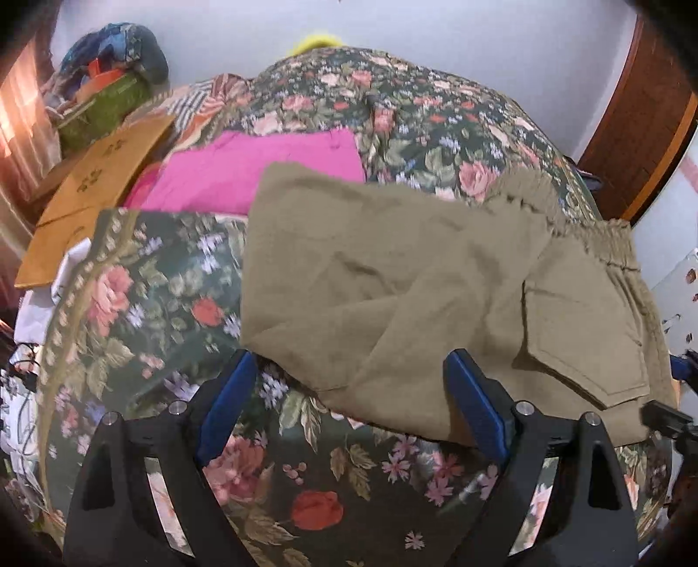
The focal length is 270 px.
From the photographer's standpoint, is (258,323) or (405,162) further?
(405,162)

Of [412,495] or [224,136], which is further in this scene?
[224,136]

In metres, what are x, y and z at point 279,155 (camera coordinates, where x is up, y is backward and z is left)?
(0.146, -0.280, 0.082)

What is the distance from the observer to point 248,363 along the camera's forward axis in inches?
3.97

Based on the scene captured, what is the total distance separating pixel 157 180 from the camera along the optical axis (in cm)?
27.7

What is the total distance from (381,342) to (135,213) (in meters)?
0.254

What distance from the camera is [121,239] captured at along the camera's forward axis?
183 mm

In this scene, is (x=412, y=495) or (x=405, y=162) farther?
(x=405, y=162)

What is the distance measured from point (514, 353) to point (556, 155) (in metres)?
0.481

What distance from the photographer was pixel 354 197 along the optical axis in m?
0.158

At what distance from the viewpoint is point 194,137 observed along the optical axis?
0.424 m

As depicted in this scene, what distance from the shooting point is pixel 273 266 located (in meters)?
0.136

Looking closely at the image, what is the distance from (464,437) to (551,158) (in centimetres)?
49.9

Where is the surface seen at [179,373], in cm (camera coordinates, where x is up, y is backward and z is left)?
(-6.0, -14.4, 11.2)

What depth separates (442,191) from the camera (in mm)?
273

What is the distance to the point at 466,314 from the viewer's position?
118mm

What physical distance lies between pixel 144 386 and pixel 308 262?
5.43 inches
